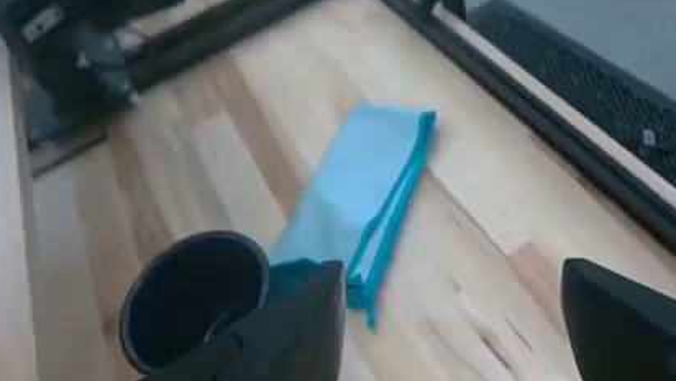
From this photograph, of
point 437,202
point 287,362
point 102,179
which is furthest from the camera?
point 102,179

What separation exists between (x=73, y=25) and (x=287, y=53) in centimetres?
23.8

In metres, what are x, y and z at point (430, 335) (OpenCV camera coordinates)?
(0.068, 0.105, 0.381)

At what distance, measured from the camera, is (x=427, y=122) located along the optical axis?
0.480 metres

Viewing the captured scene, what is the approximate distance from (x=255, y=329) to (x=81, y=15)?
46.7cm

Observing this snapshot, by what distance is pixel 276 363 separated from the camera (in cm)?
6.7

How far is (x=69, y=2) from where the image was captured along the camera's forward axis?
0.448 m

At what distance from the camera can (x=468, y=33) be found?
1.850 ft

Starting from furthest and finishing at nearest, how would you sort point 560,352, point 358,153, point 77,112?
point 77,112 → point 358,153 → point 560,352

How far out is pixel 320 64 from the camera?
23.99 inches

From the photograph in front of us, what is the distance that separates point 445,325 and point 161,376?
341mm

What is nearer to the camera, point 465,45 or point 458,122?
point 458,122

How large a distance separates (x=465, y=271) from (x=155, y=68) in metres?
0.463

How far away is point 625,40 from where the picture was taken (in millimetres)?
1709

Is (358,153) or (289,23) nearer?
(358,153)

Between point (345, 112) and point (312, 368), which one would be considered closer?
point (312, 368)

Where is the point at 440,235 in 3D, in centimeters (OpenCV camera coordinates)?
(8.5, 3.7, 43.0)

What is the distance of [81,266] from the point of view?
20.61 inches

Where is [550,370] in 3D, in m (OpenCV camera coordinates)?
(0.142, 0.120, 0.341)

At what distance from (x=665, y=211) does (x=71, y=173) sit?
583mm

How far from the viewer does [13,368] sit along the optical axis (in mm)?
284

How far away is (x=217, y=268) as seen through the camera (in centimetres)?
39.0

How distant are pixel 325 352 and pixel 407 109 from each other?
0.433 m
